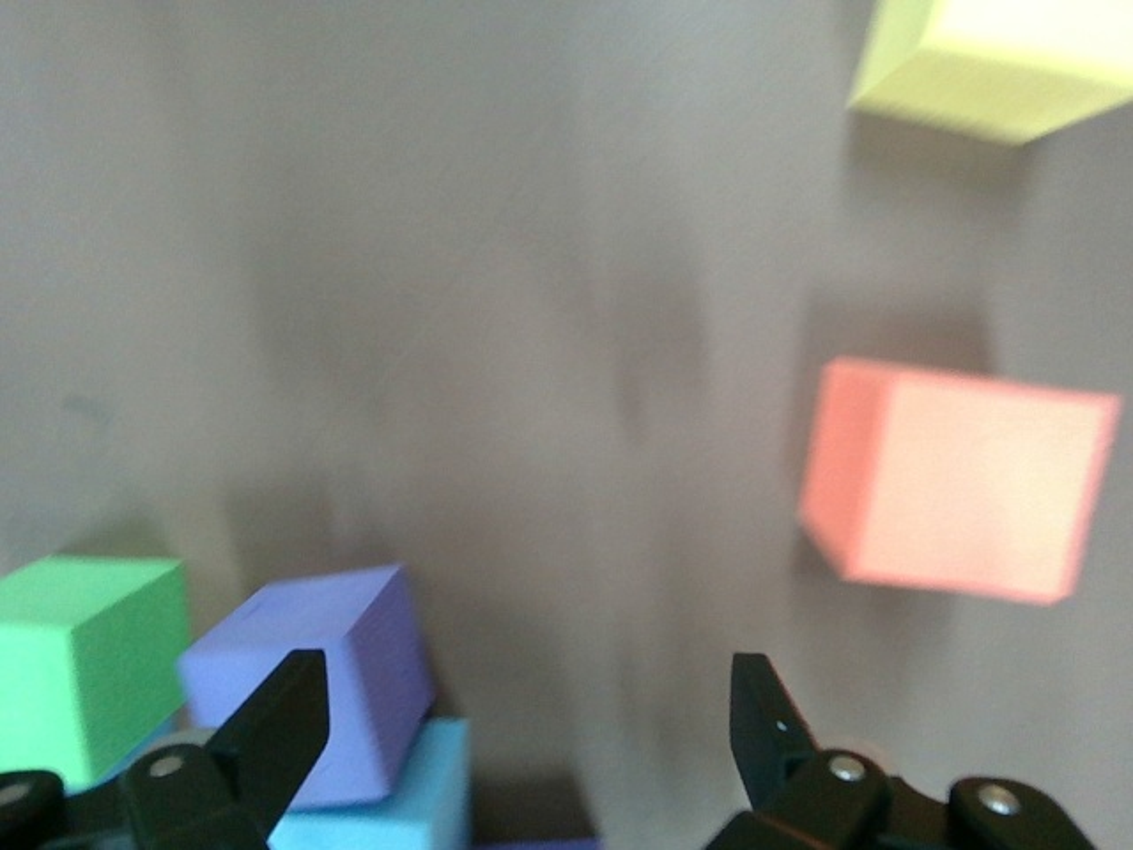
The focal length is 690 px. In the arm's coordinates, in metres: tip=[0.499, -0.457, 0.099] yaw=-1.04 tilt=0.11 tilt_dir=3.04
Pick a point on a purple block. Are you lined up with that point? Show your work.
Purple block: pixel (347, 615)
Spot straight below the gripper: (563, 542)
Error right in the image ≈ -0.072 m
Error up in the image ≈ -0.011 m
Image right, in the arm's axes = (cos(yaw), sin(yaw)) = (cos(-1.04), sin(-1.04)) = (0.506, -0.862)
Image up, in the arm's axes = (-sin(yaw), cos(yaw)) = (0.862, 0.506)
Move = error right · image right + error up · image up = -0.072 · (0.506, -0.862) + (-0.011) · (0.862, 0.506) = (-0.046, 0.056) m
Target = tip + move = (0.499, -0.457) + (-0.046, 0.056) = (0.453, -0.401) m
Distance to move = √((-0.046)² + 0.056²) = 0.072 m
Lined up (within 0.02 m)? 0.072 ≥ 0.02, so no
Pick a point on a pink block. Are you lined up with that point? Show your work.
Pink block: pixel (953, 482)
Spot straight below the gripper: (563, 542)
Error right in the image ≈ 0.117 m
Error up in the image ≈ 0.039 m
Image right, in the arm's axes = (cos(yaw), sin(yaw)) = (cos(-1.04), sin(-1.04)) = (0.506, -0.862)
Image up, in the arm's axes = (-sin(yaw), cos(yaw)) = (0.862, 0.506)
Move = error right · image right + error up · image up = 0.117 · (0.506, -0.862) + 0.039 · (0.862, 0.506) = (0.093, -0.081) m
Target = tip + move = (0.499, -0.457) + (0.093, -0.081) = (0.592, -0.538) m
Distance to move = √(0.093² + (-0.081)²) = 0.123 m
Lined up (within 0.02 m)? 0.123 ≥ 0.02, so no
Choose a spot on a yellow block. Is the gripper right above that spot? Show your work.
Yellow block: pixel (1009, 71)
Spot straight below the gripper: (563, 542)
Error right in the image ≈ 0.128 m
Error up in the image ≈ 0.150 m
Image right, in the arm's axes = (cos(yaw), sin(yaw)) = (cos(-1.04), sin(-1.04)) = (0.506, -0.862)
Image up, in the arm's axes = (-sin(yaw), cos(yaw)) = (0.862, 0.506)
Move = error right · image right + error up · image up = 0.128 · (0.506, -0.862) + 0.150 · (0.862, 0.506) = (0.194, -0.034) m
Target = tip + move = (0.499, -0.457) + (0.194, -0.034) = (0.693, -0.491) m
Distance to move = √(0.194² + (-0.034)²) = 0.197 m
Lined up (within 0.02 m)? 0.197 ≥ 0.02, so no
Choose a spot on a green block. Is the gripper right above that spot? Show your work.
Green block: pixel (92, 627)
Spot straight below the gripper: (563, 542)
Error right in the image ≈ -0.163 m
Error up in the image ≈ -0.015 m
Image right, in the arm's axes = (cos(yaw), sin(yaw)) = (cos(-1.04), sin(-1.04)) = (0.506, -0.862)
Image up, in the arm's axes = (-sin(yaw), cos(yaw)) = (0.862, 0.506)
Move = error right · image right + error up · image up = -0.163 · (0.506, -0.862) + (-0.015) · (0.862, 0.506) = (-0.095, 0.133) m
Target = tip + move = (0.499, -0.457) + (-0.095, 0.133) = (0.404, -0.324) m
Distance to move = √((-0.095)² + 0.133²) = 0.163 m
Lined up (within 0.02 m)? 0.163 ≥ 0.02, so no
